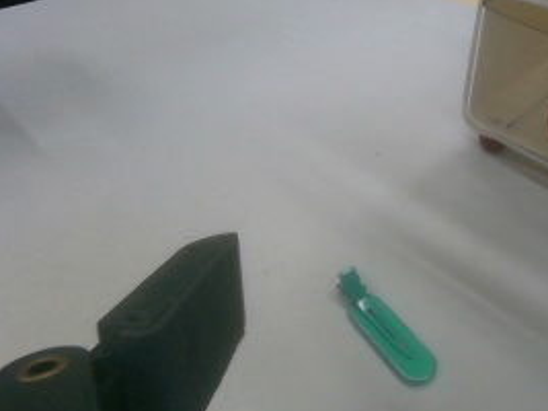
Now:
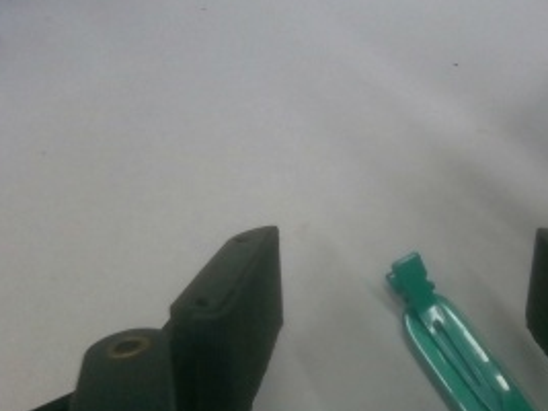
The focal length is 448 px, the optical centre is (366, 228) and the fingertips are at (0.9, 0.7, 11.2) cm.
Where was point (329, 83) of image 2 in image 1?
[288, 168]
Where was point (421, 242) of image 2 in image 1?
[358, 264]
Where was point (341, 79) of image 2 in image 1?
[296, 165]
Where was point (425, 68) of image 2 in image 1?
[354, 156]
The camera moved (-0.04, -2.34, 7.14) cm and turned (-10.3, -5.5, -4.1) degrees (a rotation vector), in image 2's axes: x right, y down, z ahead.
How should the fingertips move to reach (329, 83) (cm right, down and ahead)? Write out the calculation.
Match in image 1: (288, 168)
Lens distortion: small
Corrected for the turn = (288, 168) rotated by (10.3, 5.5, 4.1) degrees = (337, 80)
Parallax in x = 337 - 329 = 8 px, too small to triangulate
Depth by eye ~ 17.1 cm
Right of the camera = (x - centre x) * depth / focal length = (329 - 366) * 17.1 / 448 = -1.4 cm
Down from the camera = (y - centre y) * depth / focal length = (83 - 228) * 17.1 / 448 = -5.5 cm
Offset = (right, down, depth) - fingertips = (-1.4, -5.5, 17.1) - (0.9, 0.7, 11.2) = (-2.3, -6.2, 5.9) cm
Between the fingers? no
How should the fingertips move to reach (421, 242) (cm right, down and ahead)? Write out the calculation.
Match in image 1: (358, 264)
Lens distortion: small
Corrected for the turn = (358, 264) rotated by (10.3, 5.5, 4.1) degrees = (402, 184)
Parallax in y = 184 - 242 = -58 px
Pixels from centre = 184 - 228 = -44 px
Depth = (focal length * move down - pixels from centre * move ahead) / parallax = (448 * (-2.34) - (-44) * 7.14) / (-58) = (-1048.32 - (-314.16)) / (-58) = -734.16 / (-58) = 12.7 cm
Right of the camera = (x - centre x) * depth / focal length = (421 - 366) * 12.7 / 448 = 1.6 cm
Down from the camera = (y - centre y) * depth / focal length = (242 - 228) * 12.7 / 448 = 0.4 cm
Offset = (right, down, depth) - fingertips = (1.6, 0.4, 12.7) - (0.9, 0.7, 11.2) = (0.7, -0.3, 1.5) cm
Between the fingers? maybe
